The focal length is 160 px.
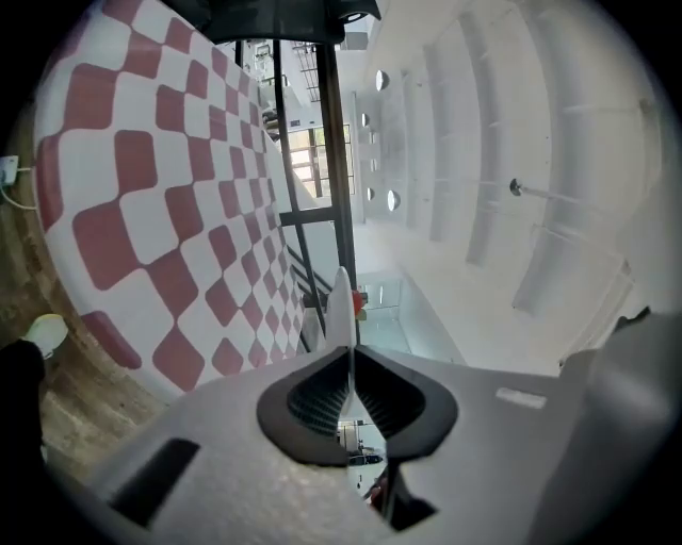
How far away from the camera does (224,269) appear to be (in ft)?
0.999

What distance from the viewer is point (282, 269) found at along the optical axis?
632 millimetres

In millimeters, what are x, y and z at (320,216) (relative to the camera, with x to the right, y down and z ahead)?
(-101, -242, 700)

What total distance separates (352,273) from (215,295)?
2.136ft

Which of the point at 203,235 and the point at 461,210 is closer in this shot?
the point at 203,235

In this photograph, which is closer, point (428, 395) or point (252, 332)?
point (428, 395)

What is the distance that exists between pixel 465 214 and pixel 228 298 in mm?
4345

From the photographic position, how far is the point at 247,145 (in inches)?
14.77

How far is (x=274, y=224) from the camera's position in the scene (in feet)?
1.895

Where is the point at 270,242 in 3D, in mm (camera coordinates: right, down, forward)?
(-256, -99, 536)

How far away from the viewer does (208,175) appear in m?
0.248

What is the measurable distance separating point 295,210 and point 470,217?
3.913m

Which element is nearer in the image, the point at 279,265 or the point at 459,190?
the point at 279,265

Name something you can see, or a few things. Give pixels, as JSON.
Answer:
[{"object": "checked table", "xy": [161, 191]}, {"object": "plate", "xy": [339, 304]}]

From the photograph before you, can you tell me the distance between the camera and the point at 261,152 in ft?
1.518

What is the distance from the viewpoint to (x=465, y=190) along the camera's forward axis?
2883 mm

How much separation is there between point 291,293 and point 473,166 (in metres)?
4.122

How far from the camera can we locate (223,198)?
30.1cm
